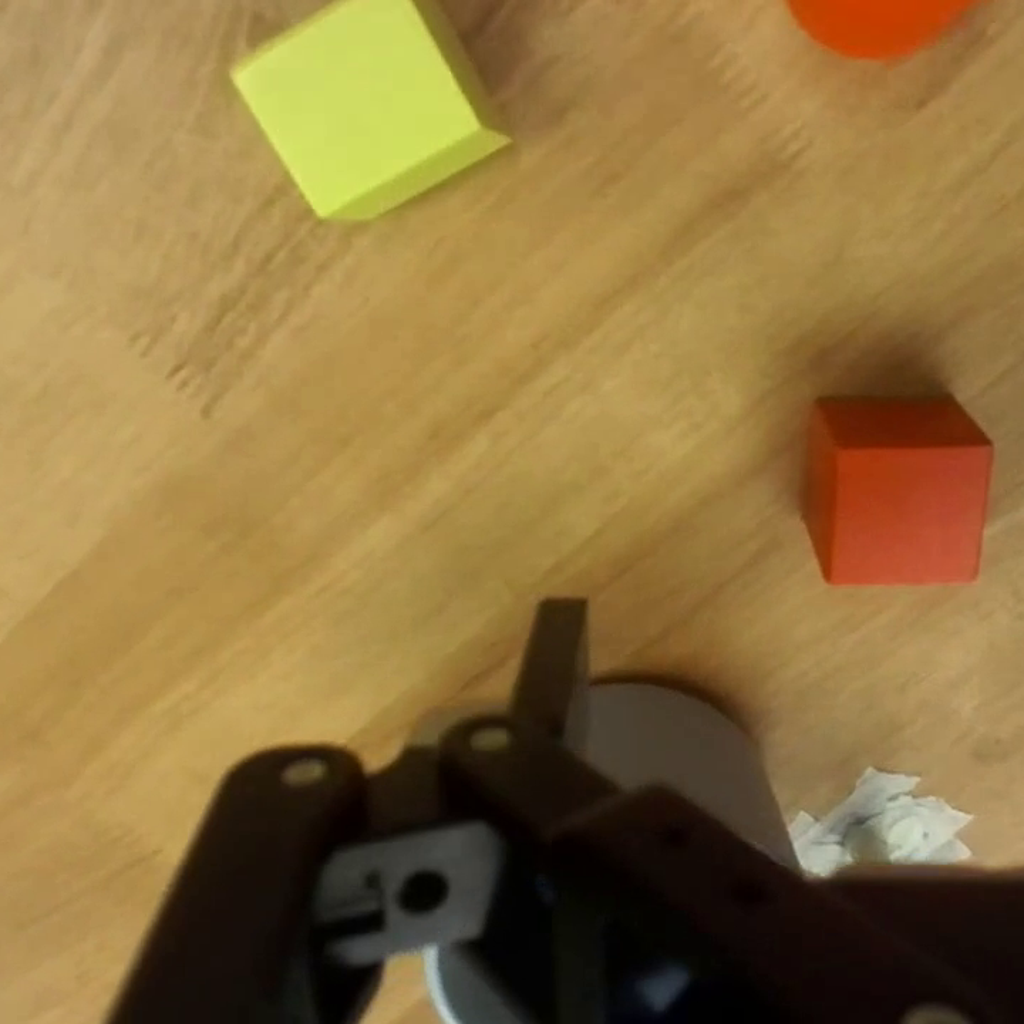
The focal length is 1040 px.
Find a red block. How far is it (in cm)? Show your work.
Location: (908, 512)
Endpoints: (897, 397), (897, 585)
Apparent span = 585 − 397 = 188 px
Physical span ≈ 4.1 cm
Distance = focal length × physical span ÷ apparent span = 1040 × 4.1 ÷ 188 = 22.7 cm
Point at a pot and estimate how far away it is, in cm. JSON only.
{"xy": [680, 754], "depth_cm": 23.1}
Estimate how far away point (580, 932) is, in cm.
9.5
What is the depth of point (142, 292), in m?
0.219
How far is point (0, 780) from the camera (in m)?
0.273
